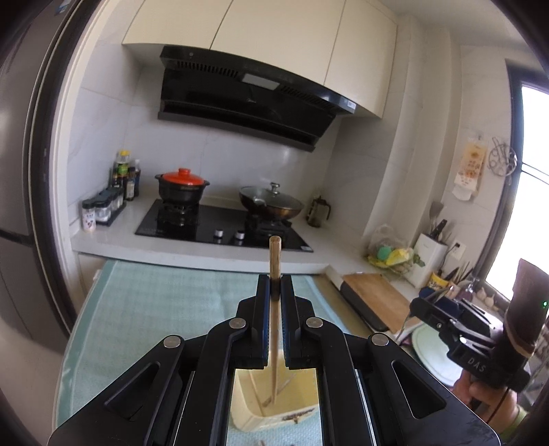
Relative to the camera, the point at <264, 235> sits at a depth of 960 millimeters.
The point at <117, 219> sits 708 millimeters from the camera.
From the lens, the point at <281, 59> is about 649 millimeters away.
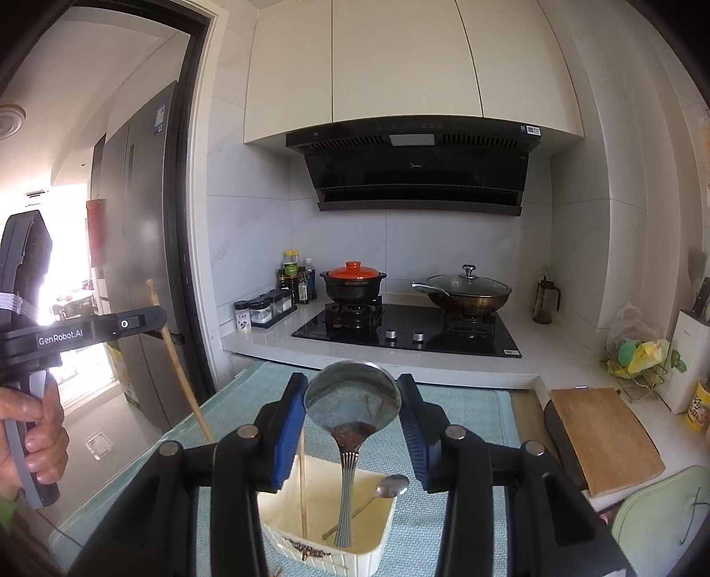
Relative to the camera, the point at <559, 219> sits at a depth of 841 millimeters.
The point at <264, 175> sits 1046 millimeters from the camera.
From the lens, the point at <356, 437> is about 104 millimeters away.
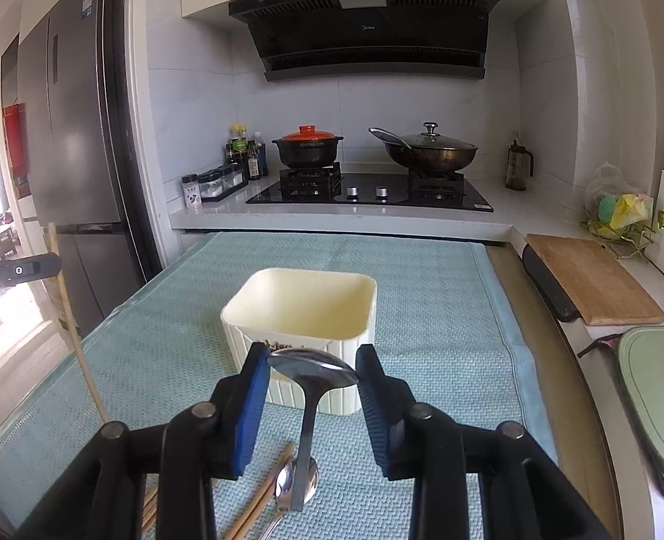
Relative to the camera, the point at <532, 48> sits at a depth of 747 millimeters.
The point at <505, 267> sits 637 millimeters from the camera.
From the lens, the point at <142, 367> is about 409 millimeters away.
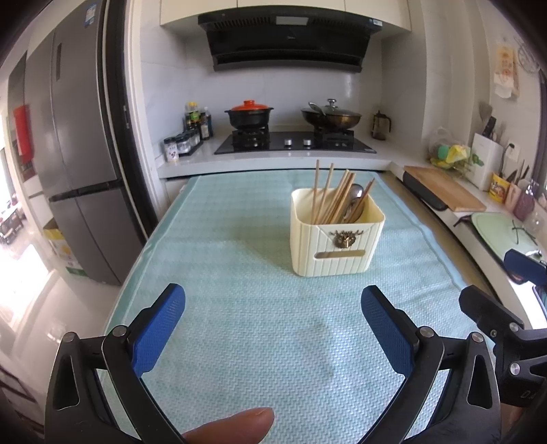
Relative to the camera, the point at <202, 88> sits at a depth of 1066 millimeters.
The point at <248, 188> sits 708 millimeters from the camera.
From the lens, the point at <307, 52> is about 865 millimeters away.
